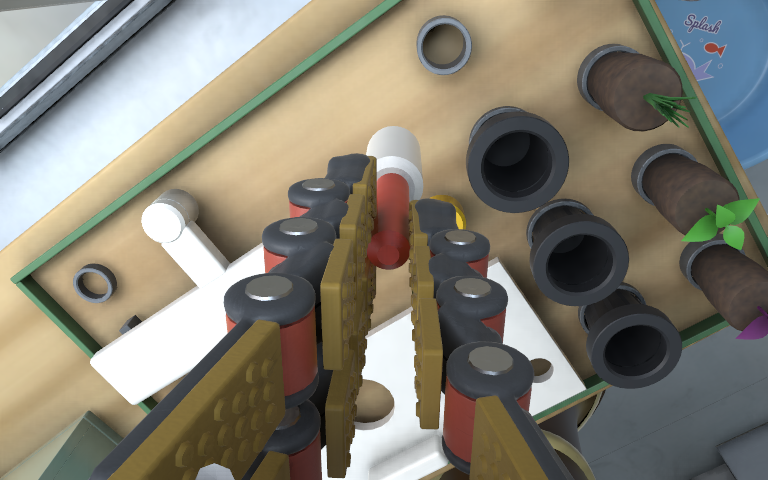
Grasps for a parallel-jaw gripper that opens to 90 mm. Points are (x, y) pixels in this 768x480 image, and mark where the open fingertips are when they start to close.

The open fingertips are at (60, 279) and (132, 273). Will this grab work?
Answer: Yes

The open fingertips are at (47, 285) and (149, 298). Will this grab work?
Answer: No

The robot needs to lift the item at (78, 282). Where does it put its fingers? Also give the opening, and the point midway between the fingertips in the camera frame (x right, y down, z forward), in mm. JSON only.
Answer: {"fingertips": [[57, 283], [139, 281]], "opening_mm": 56, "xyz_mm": [-189, 28, 414]}

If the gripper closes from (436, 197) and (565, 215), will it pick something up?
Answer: No

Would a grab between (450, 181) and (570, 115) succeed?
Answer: Yes

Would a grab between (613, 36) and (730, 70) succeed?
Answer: No

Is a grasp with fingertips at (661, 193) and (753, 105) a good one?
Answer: No

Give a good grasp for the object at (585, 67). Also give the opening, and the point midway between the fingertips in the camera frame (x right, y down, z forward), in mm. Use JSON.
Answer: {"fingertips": [[607, 139], [703, 49]], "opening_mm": 55, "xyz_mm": [123, -66, 285]}

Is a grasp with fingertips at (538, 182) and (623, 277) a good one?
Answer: No

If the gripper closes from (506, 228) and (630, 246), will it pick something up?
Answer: Yes

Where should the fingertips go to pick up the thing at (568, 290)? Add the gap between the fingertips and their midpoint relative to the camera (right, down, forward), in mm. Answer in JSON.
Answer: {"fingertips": [[493, 233], [637, 260]], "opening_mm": 88, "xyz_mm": [108, 4, 372]}

